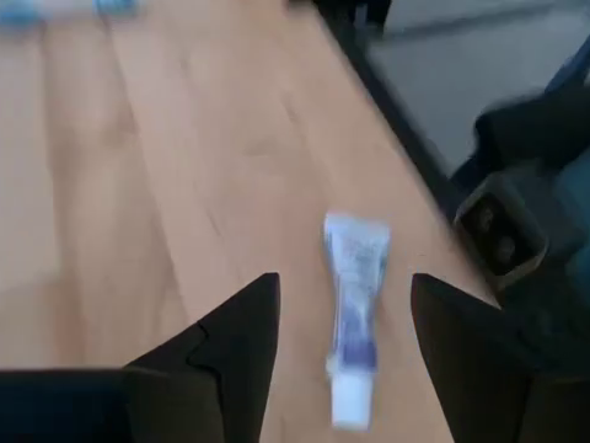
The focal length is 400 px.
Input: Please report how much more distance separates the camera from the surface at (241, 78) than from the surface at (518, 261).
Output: approximately 94 mm
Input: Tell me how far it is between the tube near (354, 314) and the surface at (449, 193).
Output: approximately 102 mm
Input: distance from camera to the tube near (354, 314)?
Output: approximately 178 mm
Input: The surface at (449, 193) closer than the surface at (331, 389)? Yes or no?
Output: no
